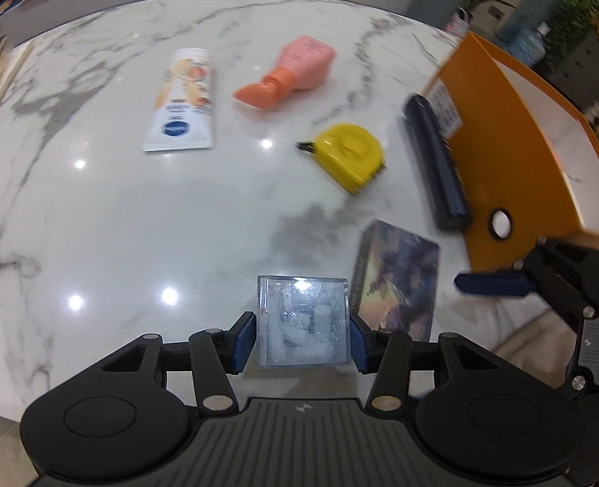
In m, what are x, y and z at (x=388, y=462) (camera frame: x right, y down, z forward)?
(0.016, 0.041, 0.040)

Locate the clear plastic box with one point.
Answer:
(303, 321)

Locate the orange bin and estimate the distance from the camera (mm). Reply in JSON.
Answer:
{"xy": [506, 148], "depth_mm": 175}

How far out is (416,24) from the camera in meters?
0.41

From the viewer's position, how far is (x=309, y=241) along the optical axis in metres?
0.20

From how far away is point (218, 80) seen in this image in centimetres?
24.4

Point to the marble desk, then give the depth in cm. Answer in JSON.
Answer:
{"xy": [110, 225], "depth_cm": 17.8}

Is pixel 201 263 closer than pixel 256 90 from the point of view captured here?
Yes

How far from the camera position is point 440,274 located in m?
0.22

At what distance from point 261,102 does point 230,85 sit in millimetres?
55

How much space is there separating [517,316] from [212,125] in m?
0.34

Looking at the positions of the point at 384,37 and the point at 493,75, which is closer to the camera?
the point at 493,75

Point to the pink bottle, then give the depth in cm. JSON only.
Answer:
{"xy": [298, 73], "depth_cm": 22.2}

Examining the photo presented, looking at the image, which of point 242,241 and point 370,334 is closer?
point 370,334

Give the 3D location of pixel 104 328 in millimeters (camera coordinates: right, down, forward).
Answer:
(-131, 56, 154)

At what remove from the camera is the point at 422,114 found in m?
0.24

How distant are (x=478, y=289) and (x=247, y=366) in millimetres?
153

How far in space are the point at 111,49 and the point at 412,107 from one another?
1.200 ft

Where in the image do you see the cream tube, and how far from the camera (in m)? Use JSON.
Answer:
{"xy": [185, 102], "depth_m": 0.207}

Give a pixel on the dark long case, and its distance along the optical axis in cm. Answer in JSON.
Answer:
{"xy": [435, 160], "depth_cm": 21.8}

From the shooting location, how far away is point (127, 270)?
0.561 ft

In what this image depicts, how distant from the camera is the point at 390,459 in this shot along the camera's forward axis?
1.60 inches

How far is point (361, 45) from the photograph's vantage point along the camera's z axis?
318 mm
